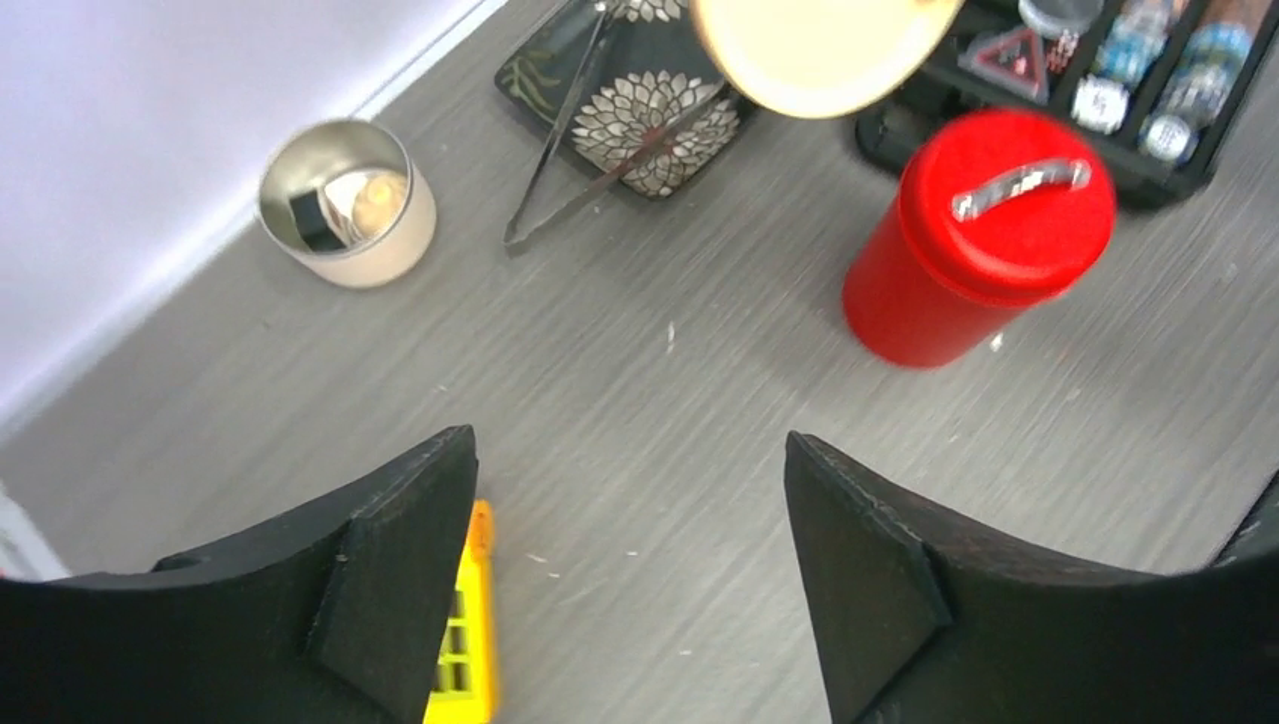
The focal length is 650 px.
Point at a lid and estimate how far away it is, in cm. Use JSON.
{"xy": [1005, 202], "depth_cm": 33.5}
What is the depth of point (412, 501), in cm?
10.9
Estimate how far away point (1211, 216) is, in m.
0.50
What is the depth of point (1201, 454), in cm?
44.9
